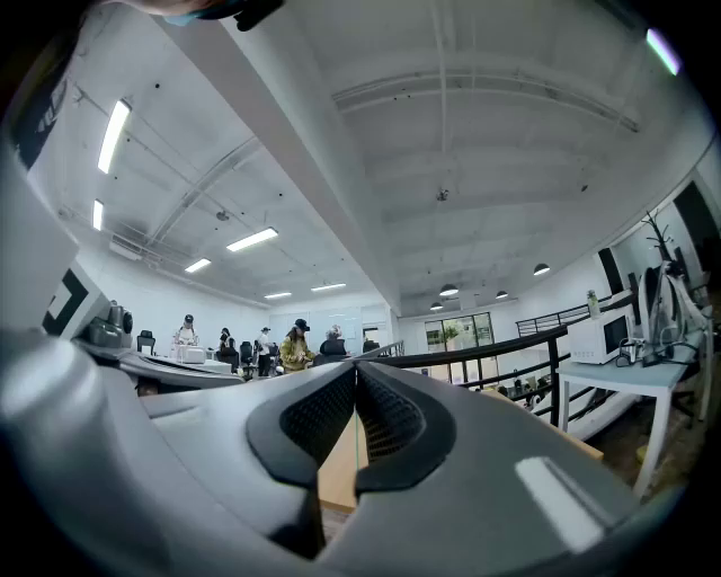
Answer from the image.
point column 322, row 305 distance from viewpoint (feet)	21.3
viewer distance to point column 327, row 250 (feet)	15.7
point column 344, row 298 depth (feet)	21.1
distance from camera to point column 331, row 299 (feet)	21.4
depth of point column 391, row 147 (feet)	6.8
